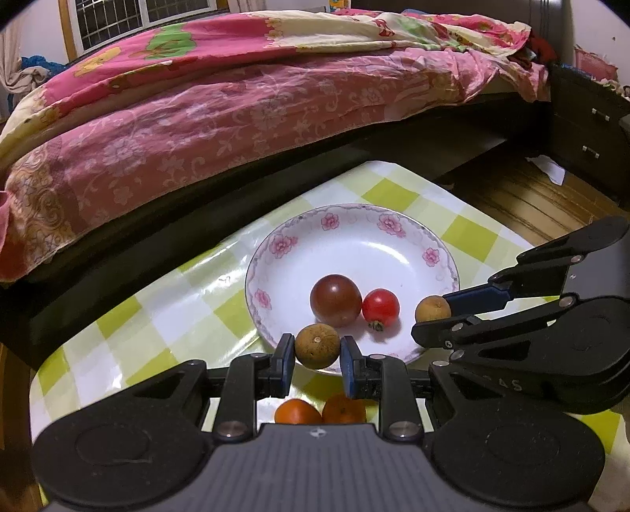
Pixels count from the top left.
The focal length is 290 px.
### If the gripper ignored the item closer to the image's top edge, which of the small orange seen at (340, 409) or the red tomato seen at (381, 308) would it pick?
the small orange

### Measuring in pixels up from the bottom edge of the photo, is the small orange seen at (340, 409) at a lesser height than the red tomato seen at (381, 308)?
yes

